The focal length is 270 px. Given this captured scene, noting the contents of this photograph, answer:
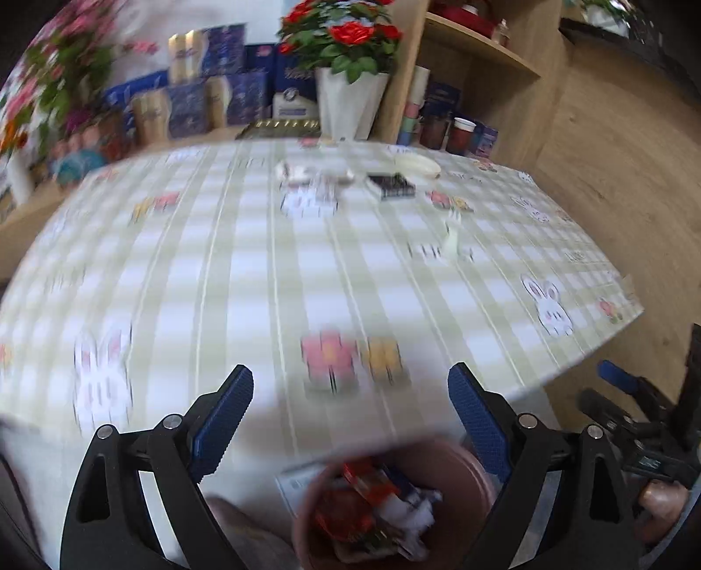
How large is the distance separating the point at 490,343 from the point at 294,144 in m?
0.484

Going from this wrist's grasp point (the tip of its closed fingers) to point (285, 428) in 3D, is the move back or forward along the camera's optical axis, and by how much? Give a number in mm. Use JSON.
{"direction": "forward", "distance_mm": 26}

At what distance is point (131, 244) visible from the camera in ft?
0.788

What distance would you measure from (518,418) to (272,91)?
0.890 meters

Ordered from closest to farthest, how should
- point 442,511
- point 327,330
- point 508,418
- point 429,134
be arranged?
1. point 508,418
2. point 327,330
3. point 442,511
4. point 429,134

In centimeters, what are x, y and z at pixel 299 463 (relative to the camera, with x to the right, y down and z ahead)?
(-3.1, 10.7, 14.2)

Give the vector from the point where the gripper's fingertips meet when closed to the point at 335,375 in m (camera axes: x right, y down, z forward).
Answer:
(-0.009, 0.026, 0.057)

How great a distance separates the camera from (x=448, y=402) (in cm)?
18.3

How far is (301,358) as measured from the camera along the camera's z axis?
192mm

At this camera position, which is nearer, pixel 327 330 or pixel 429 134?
pixel 327 330

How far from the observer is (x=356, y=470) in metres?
0.388

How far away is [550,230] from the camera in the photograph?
429 mm

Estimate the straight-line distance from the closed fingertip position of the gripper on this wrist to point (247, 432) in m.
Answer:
0.088

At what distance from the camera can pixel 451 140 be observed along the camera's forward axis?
2.175 feet

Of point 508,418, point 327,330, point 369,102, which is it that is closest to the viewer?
point 508,418

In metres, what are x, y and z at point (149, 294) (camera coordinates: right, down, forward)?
(-0.186, 0.003, 0.202)

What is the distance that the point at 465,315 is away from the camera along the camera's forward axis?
0.795ft

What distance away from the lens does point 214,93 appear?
1.750 ft

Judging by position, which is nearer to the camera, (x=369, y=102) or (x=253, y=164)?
(x=253, y=164)

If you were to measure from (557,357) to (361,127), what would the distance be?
62.3cm

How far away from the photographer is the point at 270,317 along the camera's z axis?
21.1cm

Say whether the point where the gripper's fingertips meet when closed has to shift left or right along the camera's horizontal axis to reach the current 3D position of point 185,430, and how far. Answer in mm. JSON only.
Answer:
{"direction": "left", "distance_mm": 49}

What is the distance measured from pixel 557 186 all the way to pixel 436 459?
0.843 m

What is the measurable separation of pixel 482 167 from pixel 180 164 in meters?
0.692

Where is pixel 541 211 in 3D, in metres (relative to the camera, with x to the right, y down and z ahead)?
(0.444, -0.183, 0.485)

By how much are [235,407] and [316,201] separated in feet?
0.953

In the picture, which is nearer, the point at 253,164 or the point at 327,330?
the point at 327,330
